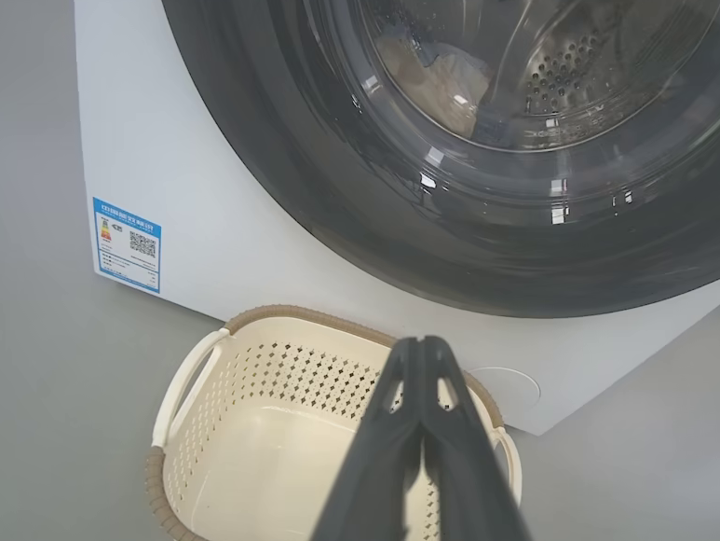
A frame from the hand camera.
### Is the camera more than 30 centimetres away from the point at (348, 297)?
Yes

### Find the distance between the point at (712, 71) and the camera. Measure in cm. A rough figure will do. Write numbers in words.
Twenty-six centimetres

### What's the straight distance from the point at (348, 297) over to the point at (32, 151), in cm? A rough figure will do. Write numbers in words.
Fifty-one centimetres

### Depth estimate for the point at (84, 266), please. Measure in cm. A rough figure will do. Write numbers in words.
Fifty-eight centimetres

